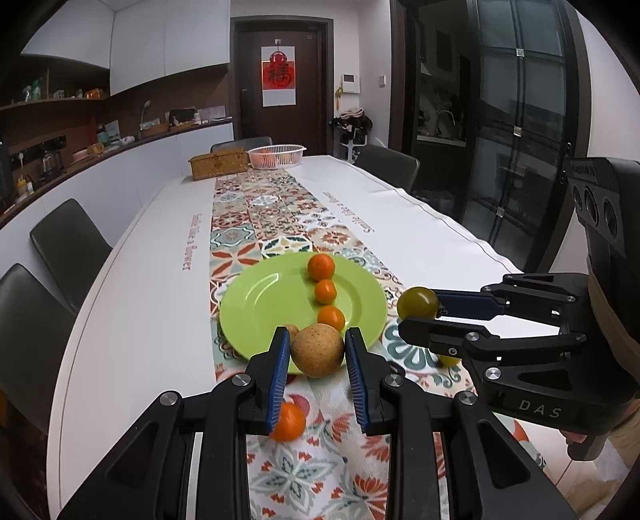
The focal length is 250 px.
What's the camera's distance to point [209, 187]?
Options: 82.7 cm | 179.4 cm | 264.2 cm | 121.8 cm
82.7 cm
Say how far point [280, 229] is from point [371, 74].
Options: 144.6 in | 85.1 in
85.1 in
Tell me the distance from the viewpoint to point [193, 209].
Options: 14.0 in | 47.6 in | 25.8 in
25.8 in
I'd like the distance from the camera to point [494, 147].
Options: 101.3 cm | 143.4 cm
101.3 cm
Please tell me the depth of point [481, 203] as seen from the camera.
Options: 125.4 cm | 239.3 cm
125.4 cm
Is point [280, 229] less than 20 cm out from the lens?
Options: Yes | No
No
